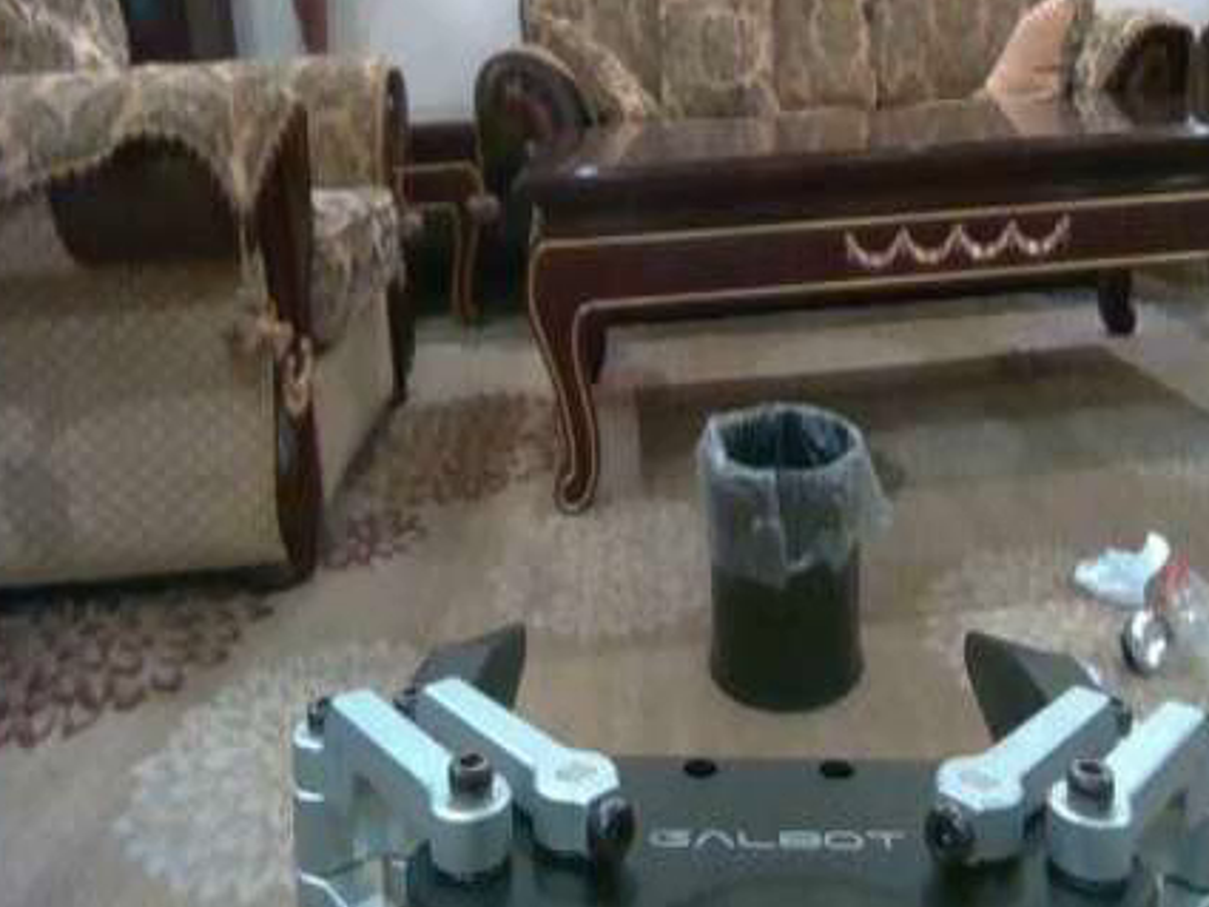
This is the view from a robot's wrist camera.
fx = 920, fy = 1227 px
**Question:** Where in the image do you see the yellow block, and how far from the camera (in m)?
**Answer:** I don't see a yellow block.

